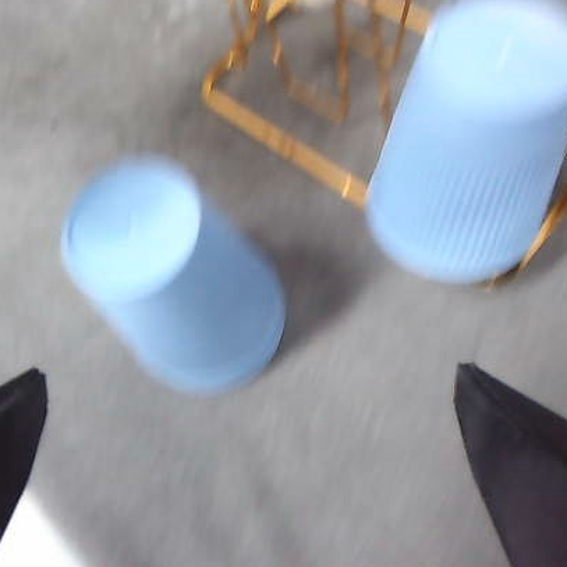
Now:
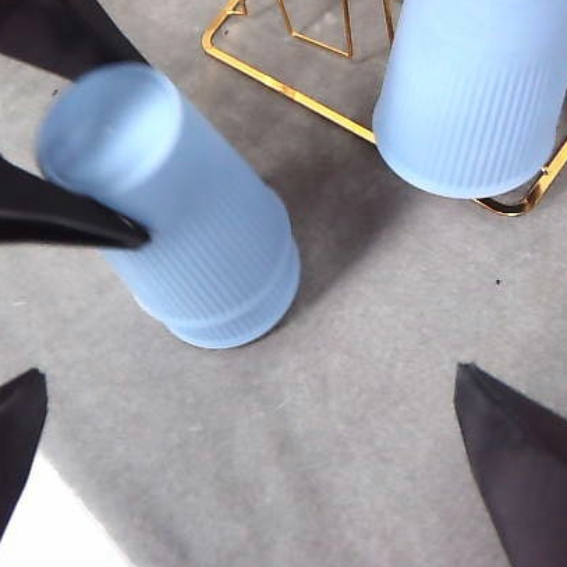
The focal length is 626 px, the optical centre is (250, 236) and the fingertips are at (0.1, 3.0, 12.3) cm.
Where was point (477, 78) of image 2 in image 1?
[468, 178]
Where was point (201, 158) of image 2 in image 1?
[214, 247]
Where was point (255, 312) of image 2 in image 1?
[241, 366]
